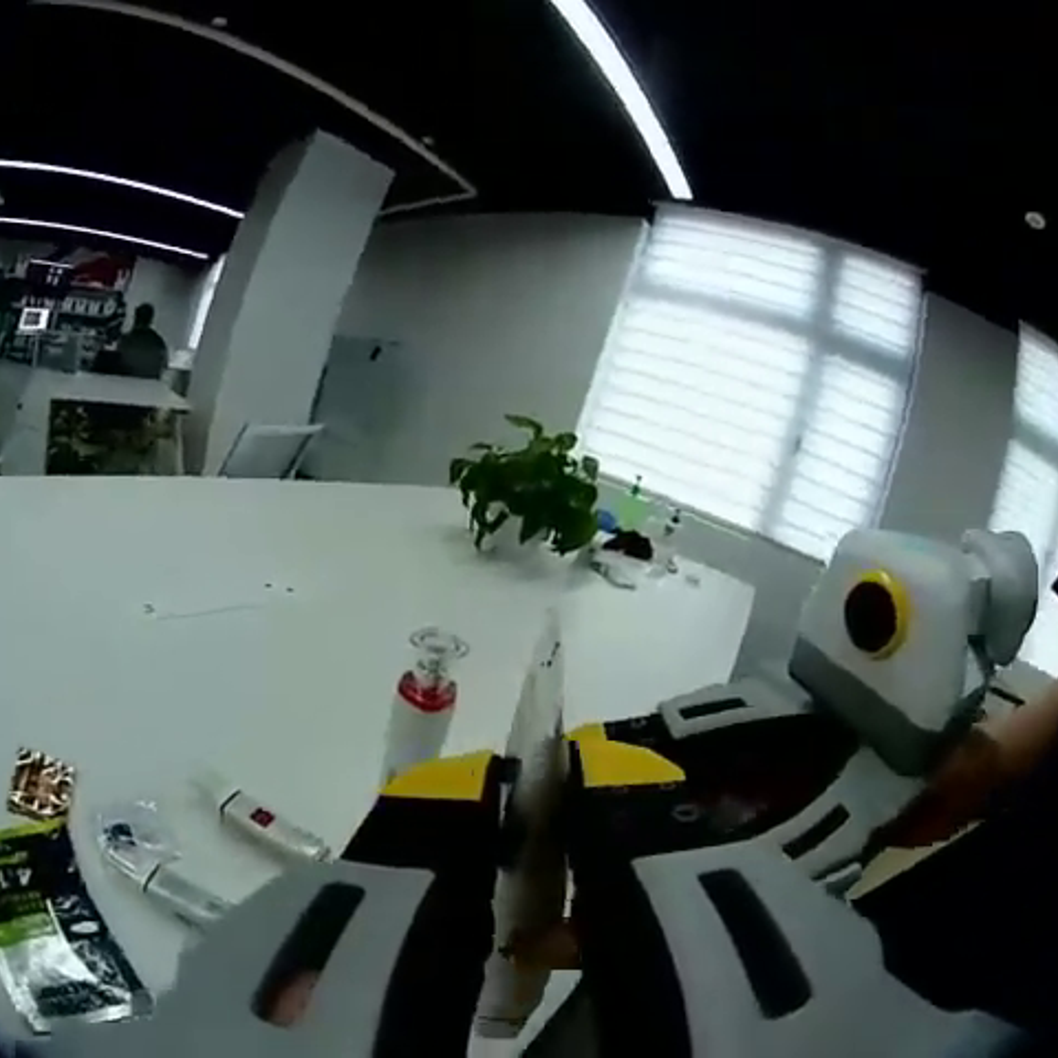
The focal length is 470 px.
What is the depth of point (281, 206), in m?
2.045
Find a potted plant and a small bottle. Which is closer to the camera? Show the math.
Potted plant: at (536, 483), depth ≈ 105.2 cm
Small bottle: at (424, 704), depth ≈ 31.9 cm
Depths: 31.9 < 105.2
Answer: small bottle
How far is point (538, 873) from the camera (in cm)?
8.3
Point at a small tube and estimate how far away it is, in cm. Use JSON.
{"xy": [241, 810], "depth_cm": 25.0}
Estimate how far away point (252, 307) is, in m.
2.251
